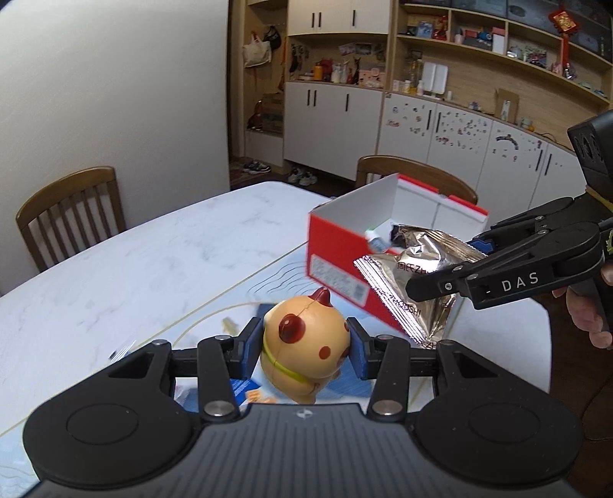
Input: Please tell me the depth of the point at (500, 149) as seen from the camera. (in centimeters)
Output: 146.0 cm
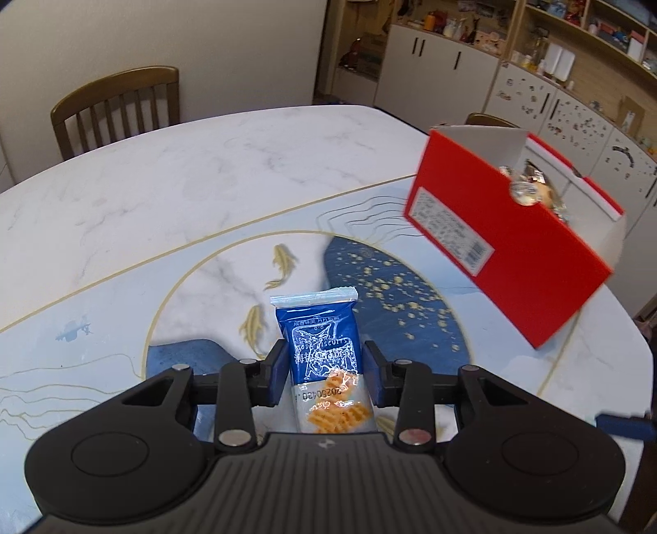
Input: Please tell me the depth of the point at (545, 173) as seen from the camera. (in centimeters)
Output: 38.2 cm
